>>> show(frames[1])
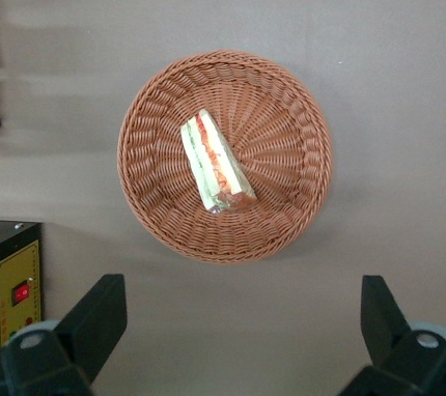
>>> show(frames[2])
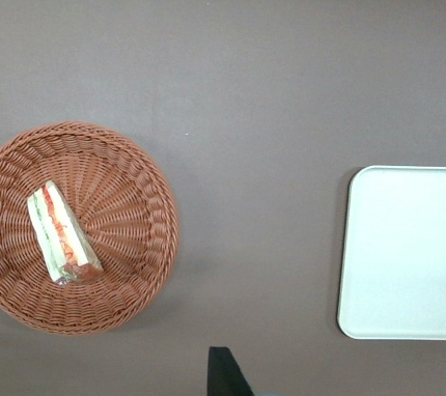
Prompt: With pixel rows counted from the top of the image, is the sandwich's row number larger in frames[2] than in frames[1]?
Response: yes

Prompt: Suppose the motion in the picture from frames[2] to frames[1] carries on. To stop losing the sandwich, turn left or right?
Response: right

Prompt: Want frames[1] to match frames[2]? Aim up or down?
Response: up

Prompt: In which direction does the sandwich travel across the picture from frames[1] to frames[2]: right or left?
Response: left

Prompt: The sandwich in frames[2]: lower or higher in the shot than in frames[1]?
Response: lower

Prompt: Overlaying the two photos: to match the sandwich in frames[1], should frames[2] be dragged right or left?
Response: right

